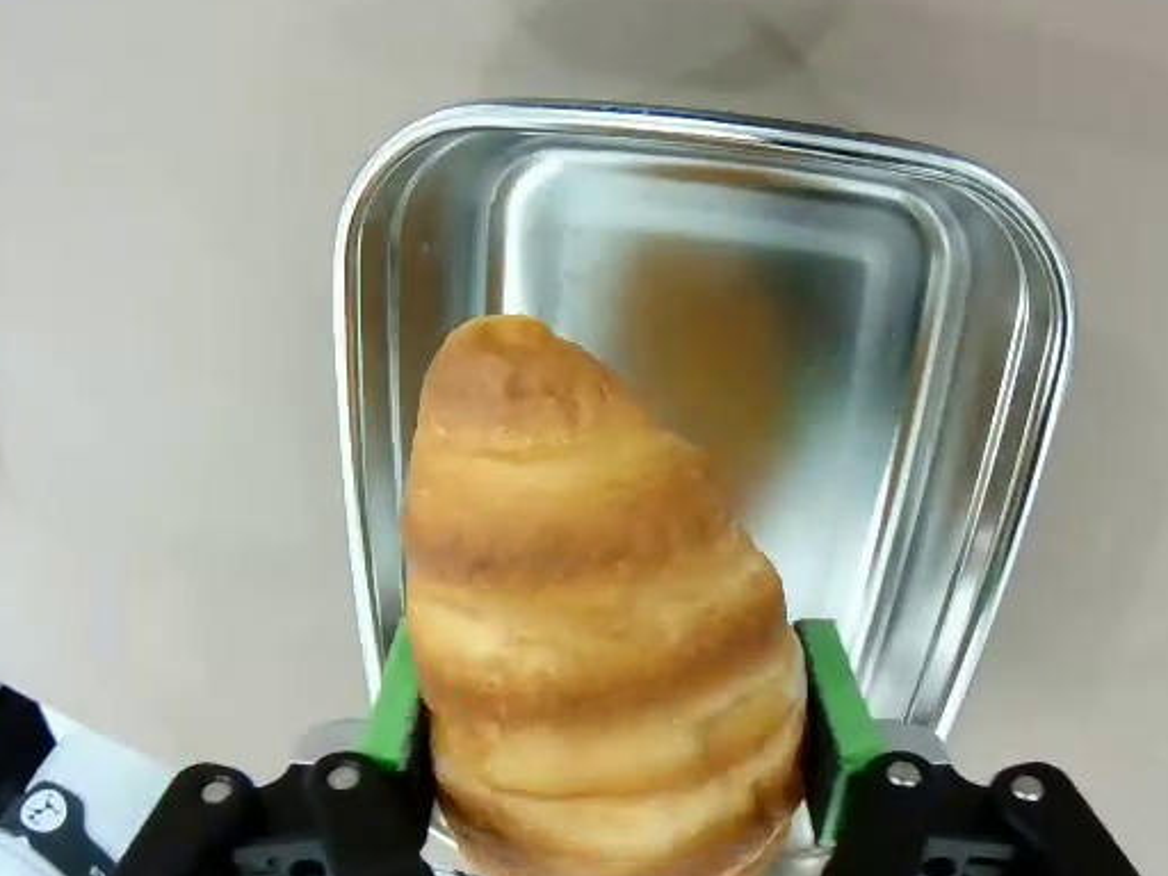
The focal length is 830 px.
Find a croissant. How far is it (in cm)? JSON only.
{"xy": [594, 610], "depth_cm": 9.7}
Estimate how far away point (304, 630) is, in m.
0.256
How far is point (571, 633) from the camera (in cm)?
9.6
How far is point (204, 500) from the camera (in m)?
0.242
